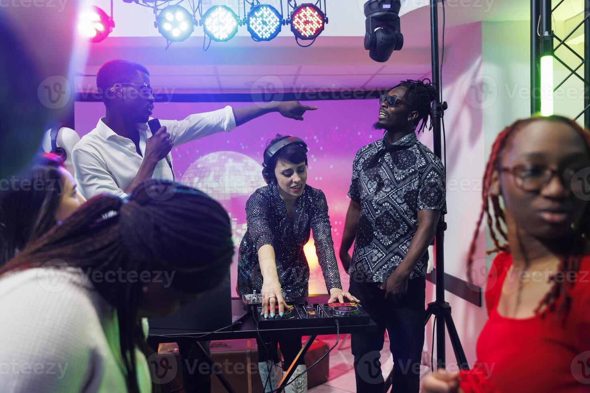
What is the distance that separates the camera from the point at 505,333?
79 centimetres

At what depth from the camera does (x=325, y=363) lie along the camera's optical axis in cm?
344

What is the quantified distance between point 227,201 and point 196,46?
5.09 feet

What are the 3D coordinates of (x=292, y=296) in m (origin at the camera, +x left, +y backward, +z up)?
(0.01, -2.33, -0.55)

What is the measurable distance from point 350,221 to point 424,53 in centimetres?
201

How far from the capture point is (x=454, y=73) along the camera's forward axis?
3.38 metres

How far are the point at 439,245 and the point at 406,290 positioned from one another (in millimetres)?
595

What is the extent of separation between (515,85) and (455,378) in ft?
8.86

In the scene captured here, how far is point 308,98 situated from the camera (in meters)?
4.46

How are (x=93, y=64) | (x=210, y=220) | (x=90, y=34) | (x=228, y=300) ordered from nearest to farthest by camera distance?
(x=210, y=220), (x=228, y=300), (x=90, y=34), (x=93, y=64)

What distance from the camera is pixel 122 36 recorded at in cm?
320

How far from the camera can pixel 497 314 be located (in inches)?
32.9

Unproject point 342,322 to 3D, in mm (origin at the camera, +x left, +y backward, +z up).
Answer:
(-197, -1769, -517)

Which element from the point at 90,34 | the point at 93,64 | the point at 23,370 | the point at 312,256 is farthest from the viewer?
the point at 312,256

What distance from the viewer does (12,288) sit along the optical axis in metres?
0.80

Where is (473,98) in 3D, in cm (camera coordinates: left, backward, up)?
(-127, -306, 70)

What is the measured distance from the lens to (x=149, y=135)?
7.99ft

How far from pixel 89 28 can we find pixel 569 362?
3182mm

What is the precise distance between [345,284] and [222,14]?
2.70 meters

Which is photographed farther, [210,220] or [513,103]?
[513,103]

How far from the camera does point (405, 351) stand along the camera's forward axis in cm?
222

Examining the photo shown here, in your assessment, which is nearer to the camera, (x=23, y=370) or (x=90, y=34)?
(x=23, y=370)

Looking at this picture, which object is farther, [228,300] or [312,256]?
[312,256]
